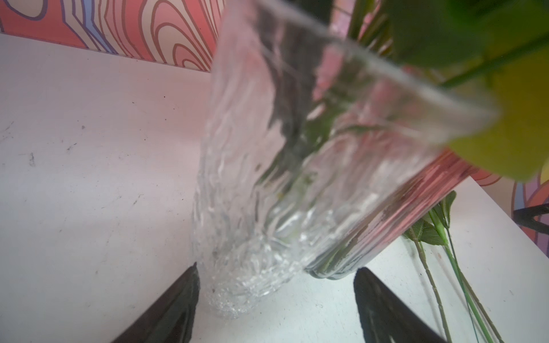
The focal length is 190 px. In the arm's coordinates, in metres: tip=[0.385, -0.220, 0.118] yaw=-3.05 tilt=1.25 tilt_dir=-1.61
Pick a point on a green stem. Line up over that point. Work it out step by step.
Green stem: at (422, 251)
Spot straight below the gripper: (233, 313)
Error right in the picture ≈ 0.256 m
Error up in the picture ≈ 0.076 m
Picture right, in the arm's axes = (cos(yaw), sin(yaw)) = (cos(-3.05), sin(-3.05)) = (-0.996, -0.091)
Picture up, in the arm's axes = (-sin(yaw), cos(yaw)) = (0.091, -0.996)
Move = error right × picture right + error up × picture up = 0.256 × (-0.996, -0.091) + 0.076 × (0.091, -0.996) = (-0.248, -0.099) m
Goal = tip + move = (0.385, -0.220) + (-0.248, -0.099) = (0.137, -0.319) m
Length of the move = √((-0.248)² + (-0.099)²) = 0.267 m
Lined up to begin with (within 0.02 m)? 0.267 ≥ 0.02, so no
